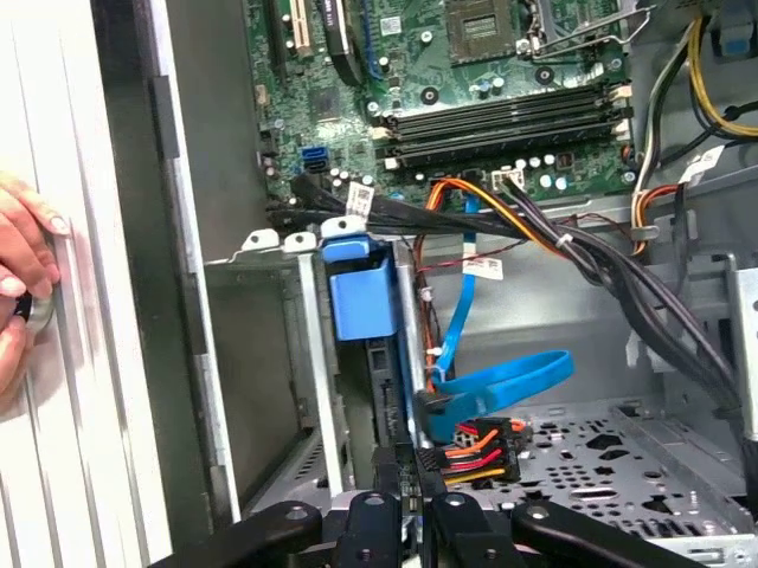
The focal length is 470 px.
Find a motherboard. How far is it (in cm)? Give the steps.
Pixel: (391, 95)
Edges: (256, 101), (628, 101)
Size in the image = 628 - 256 = 372 px
Real size ≈ 24.3 cm
Distance = focal length × real size / size in the image = 470 × 24.3 / 372 = 30.7 cm
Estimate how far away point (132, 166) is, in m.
0.18
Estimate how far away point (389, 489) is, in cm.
12.5
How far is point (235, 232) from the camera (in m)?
0.26
